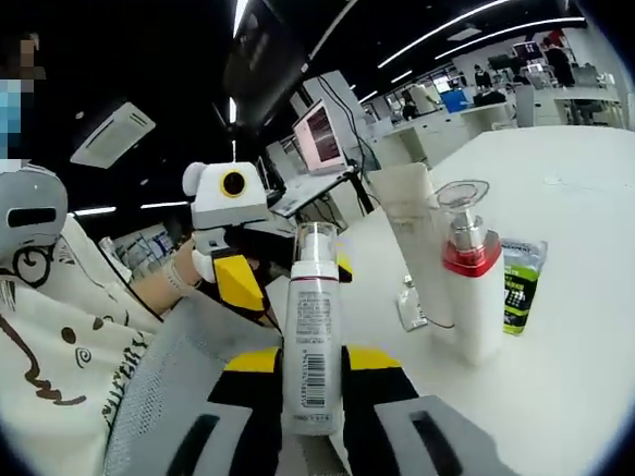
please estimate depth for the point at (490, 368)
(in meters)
0.14 m

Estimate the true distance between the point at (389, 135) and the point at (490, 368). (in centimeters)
363 cm

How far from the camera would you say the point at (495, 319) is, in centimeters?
13 cm

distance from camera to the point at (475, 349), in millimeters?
145 mm

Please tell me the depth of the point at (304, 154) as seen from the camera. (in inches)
37 in

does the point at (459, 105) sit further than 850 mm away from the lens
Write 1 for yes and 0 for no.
1

